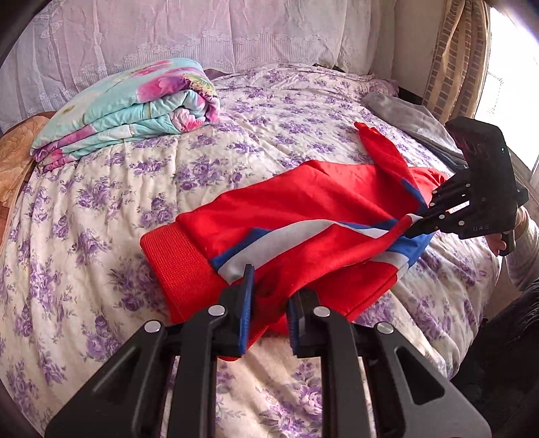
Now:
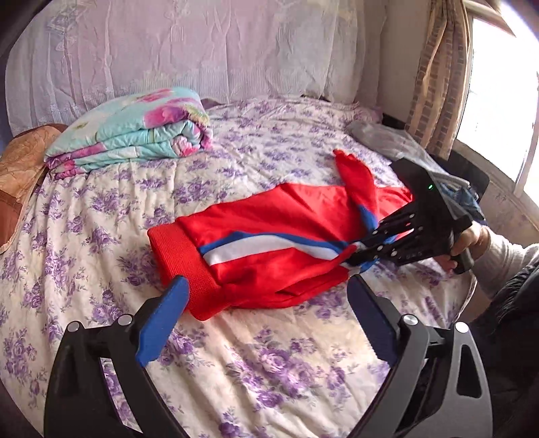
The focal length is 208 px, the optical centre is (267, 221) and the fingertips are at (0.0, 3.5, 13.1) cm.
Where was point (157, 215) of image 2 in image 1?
[155, 207]
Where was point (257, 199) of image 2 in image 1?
[279, 181]
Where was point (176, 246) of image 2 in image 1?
[177, 259]
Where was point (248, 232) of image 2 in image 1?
[271, 227]
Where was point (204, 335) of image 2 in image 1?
[229, 377]
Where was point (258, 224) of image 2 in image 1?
[283, 214]
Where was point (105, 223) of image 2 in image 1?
[93, 223]
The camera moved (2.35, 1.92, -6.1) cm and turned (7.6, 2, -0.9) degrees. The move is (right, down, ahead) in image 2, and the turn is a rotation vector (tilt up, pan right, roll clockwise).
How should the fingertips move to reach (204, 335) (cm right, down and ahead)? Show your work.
In image 1: (229, 377)
Lens distortion: too large to triangulate
Estimated depth: about 15.4 cm
Right of the camera: about -5.5 cm
Down from the camera: about 9.8 cm
Offset = (right, down, depth) - fingertips = (-5.5, 9.8, 15.4) - (0.0, 3.5, 13.1) = (-5.5, 6.3, 2.3) cm
Between the fingers? no
